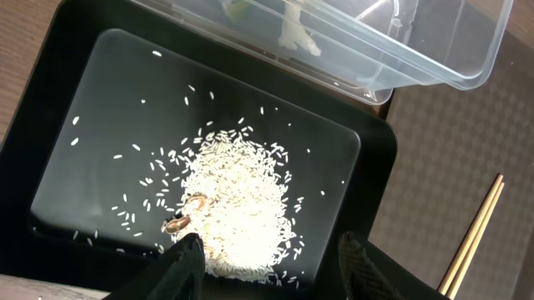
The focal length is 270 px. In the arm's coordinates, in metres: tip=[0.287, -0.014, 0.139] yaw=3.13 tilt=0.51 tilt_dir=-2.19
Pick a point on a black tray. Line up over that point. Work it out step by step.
Black tray: pixel (43, 257)
Where the gripper would land: (216, 183)
Error right in the image ≈ -0.119 m
Error up in the image ≈ -0.045 m
Image right, in the arm's axes = (cos(yaw), sin(yaw)) = (cos(3.13), sin(3.13)) = (-1.000, 0.012)
Image up, in the arm's axes = (-sin(yaw), cos(yaw)) = (-0.012, -1.000)
Move = error right × image right + error up × image up = -0.119 × (-1.000, 0.012) + (-0.045) × (-0.012, -1.000) = (0.120, 0.044) m
Goal = tip + move = (0.287, -0.014) + (0.120, 0.044) = (0.407, 0.030) m
Distance to move = √(0.120² + 0.044²) = 0.128 m
Already lined up (within 0.02 m)? 0.128 ≥ 0.02, so no
